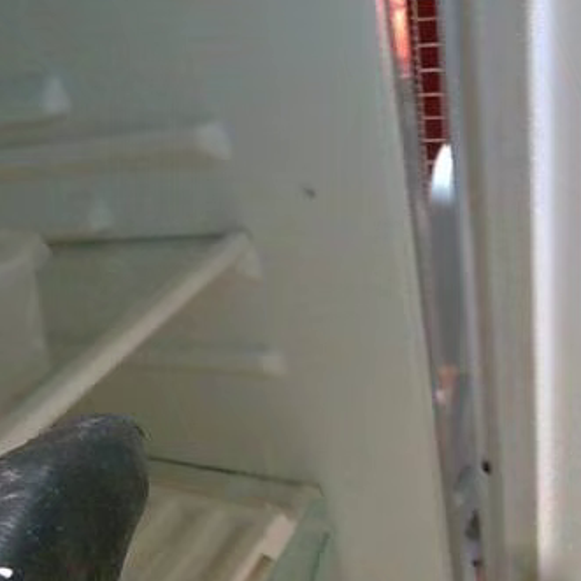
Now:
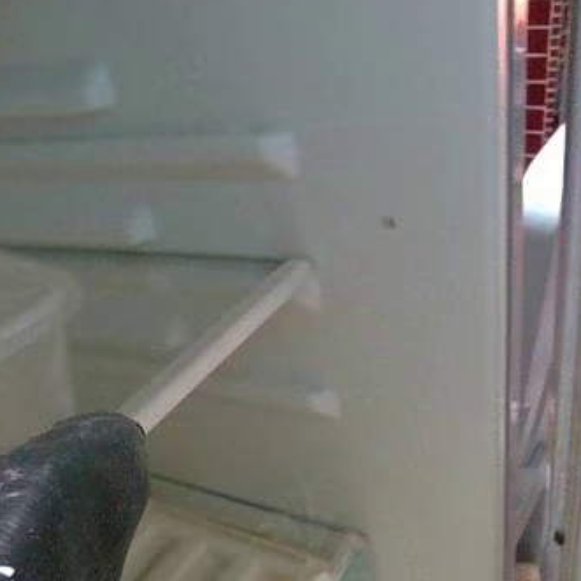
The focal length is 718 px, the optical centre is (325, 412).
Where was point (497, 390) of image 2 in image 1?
[415, 333]
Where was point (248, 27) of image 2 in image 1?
[176, 34]
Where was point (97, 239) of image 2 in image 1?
[61, 231]
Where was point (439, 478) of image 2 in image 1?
[376, 421]
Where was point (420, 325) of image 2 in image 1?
[344, 281]
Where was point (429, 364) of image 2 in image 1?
[355, 315]
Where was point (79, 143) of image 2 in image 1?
[40, 145]
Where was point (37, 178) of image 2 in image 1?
[5, 180]
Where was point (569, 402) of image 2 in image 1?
[476, 338]
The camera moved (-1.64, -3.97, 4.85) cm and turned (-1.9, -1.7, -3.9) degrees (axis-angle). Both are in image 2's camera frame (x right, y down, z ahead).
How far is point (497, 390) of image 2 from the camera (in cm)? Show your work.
In image 1: (415, 333)
Lens distortion: small
Without the rotation = (415, 333) rotated by (1.9, 1.7, 3.9) degrees = (443, 316)
Parallax in y = 316 − 390 = -74 px
Pixels from centre = 316 − 412 = -96 px
Depth = (focal length × move down − pixels from centre × move ahead) / parallax = (718 × (-3.97) − (-96) × 4.85) / (-74) = (-2850.46 − (-465.6)) / (-74) = -2384.86 / (-74) = 32.2 cm
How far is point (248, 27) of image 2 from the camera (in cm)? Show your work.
In image 1: (176, 34)
Lens distortion: small
Without the rotation = (176, 34) rotated by (1.9, 1.7, 3.9) degrees = (223, -4)
Parallax in y = -4 − 27 = -31 px
Pixels from centre = -4 − 412 = -416 px
Depth = (focal length × move down − pixels from centre × move ahead) / parallax = (718 × (-3.97) − (-416) × 4.85) / (-31) = (-2850.46 − (-2017.6)) / (-31) = -832.86 / (-31) = 26.9 cm
